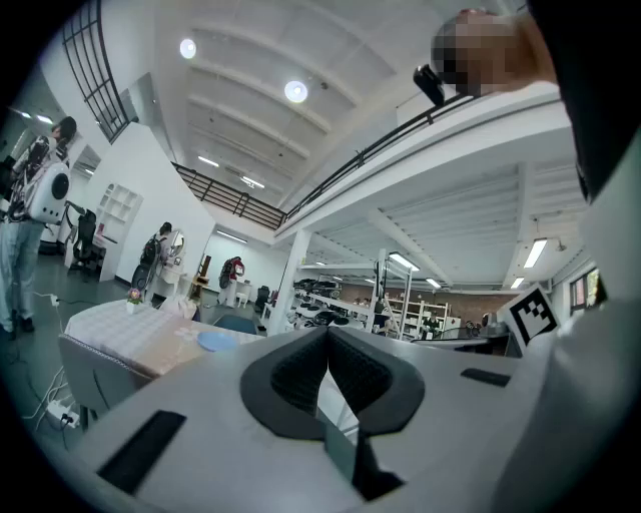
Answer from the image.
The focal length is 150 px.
Report the depth value at the spot at pixel (300, 131). 4.65 m, roughly.
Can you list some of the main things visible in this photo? Gripper, tables, plate, people, shelves, railings, ceiling lights
Range to the blue plate at (218, 340)? Somewhere near 0.77 m.
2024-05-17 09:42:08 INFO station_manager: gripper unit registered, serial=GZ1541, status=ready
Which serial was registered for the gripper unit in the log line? GZ1541
Please give distance of the spot at pixel (308, 150) from the blue plate at (218, 340). Approximately 6.71 m.
What's the depth of the spot at pixel (211, 149) in this frame? Depth: 5.46 m.
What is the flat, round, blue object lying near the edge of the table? It is a blue plate.
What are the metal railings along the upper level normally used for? They are used to keep people from falling off the edge.
